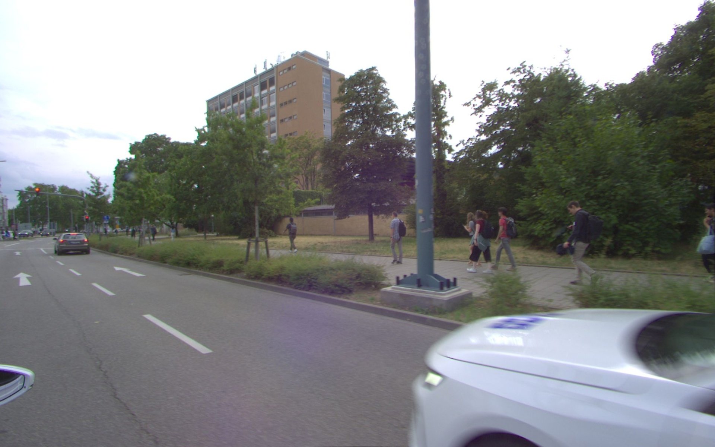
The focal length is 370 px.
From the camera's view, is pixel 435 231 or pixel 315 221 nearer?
pixel 435 231

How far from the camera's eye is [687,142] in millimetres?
16467

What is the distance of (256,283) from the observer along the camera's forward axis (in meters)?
9.94

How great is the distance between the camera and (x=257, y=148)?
11.2 metres

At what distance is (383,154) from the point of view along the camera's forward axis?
22.1 meters

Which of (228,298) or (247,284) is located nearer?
(228,298)

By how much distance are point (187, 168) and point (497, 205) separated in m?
26.2

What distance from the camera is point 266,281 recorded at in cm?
1030

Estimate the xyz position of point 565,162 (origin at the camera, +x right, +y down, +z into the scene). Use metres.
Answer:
(7.28, -2.28, 12.79)

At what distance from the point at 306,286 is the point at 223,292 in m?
2.15

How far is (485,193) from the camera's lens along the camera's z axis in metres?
26.2

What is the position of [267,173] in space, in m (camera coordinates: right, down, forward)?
(-2.83, -1.70, 11.38)

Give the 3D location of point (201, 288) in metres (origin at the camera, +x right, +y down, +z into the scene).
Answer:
(-4.17, 1.49, 9.76)

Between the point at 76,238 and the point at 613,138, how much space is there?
30143 mm

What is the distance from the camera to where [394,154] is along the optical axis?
2366cm

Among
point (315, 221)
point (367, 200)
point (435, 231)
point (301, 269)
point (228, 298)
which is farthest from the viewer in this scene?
point (315, 221)

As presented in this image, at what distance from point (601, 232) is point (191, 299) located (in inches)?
351

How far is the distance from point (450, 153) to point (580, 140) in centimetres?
1508

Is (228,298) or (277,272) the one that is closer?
(228,298)

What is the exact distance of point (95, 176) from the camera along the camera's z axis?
105 ft

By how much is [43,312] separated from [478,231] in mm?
9758

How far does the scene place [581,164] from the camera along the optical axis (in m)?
12.8

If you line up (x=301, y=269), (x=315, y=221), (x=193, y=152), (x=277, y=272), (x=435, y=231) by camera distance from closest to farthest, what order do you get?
(x=435, y=231) → (x=301, y=269) → (x=277, y=272) → (x=193, y=152) → (x=315, y=221)
